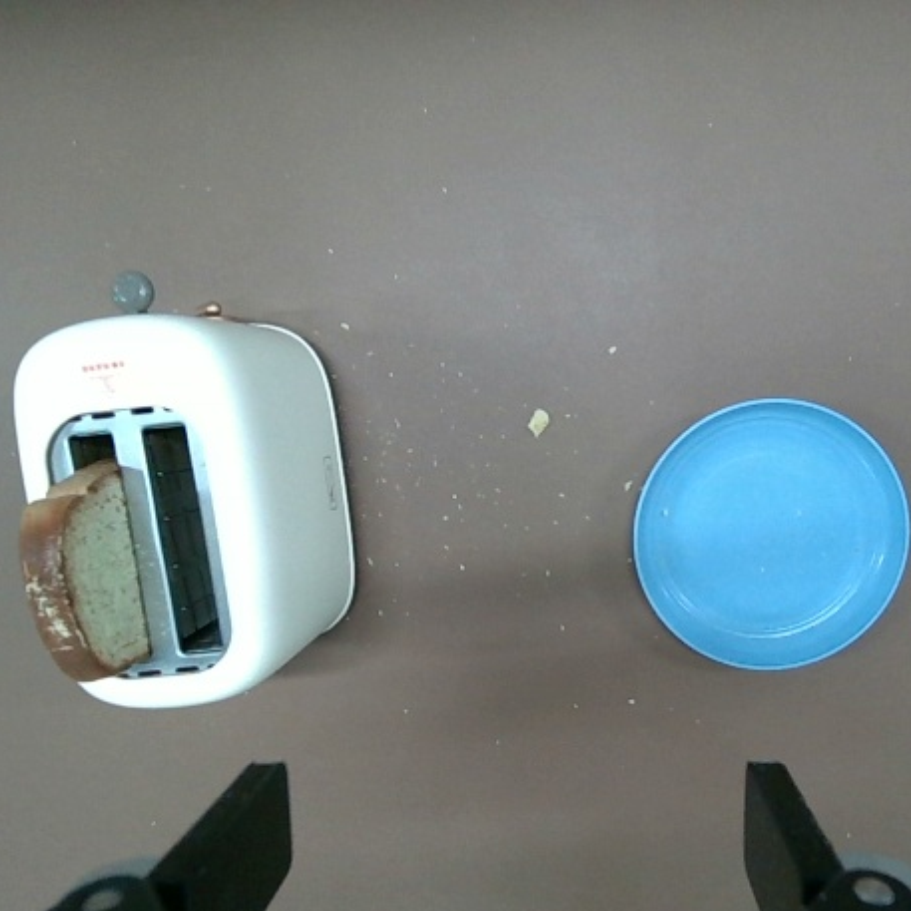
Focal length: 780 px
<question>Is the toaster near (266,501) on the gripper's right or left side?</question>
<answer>The toaster near (266,501)? left.</answer>
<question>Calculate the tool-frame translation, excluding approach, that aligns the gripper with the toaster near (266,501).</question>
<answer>The gripper should go 161 mm to the left and 30 mm up.</answer>
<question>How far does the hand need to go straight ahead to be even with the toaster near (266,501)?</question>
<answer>Estimated 275 mm.</answer>
